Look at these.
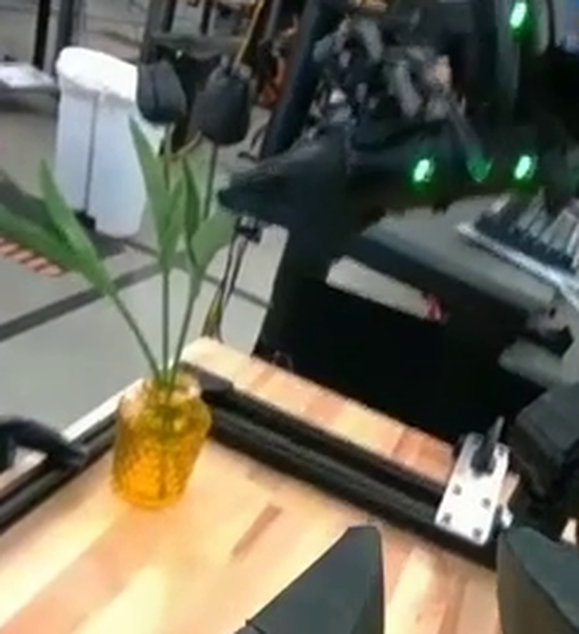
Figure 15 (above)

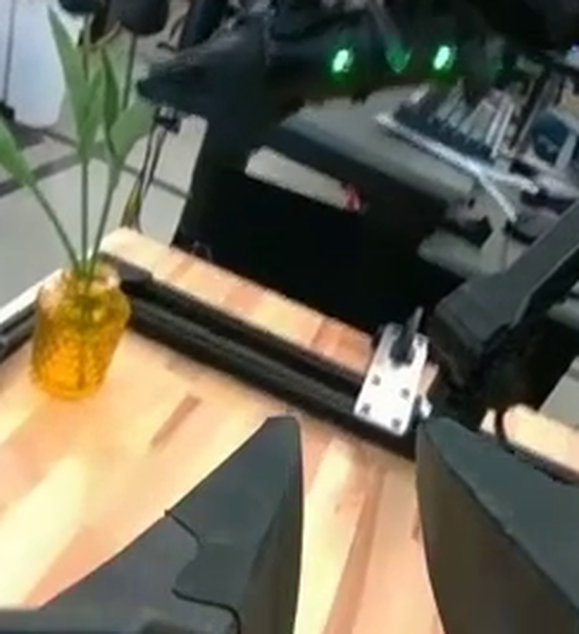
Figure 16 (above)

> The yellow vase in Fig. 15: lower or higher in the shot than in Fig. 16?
lower
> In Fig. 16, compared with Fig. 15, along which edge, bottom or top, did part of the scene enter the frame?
bottom
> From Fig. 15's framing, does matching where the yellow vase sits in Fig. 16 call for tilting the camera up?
no
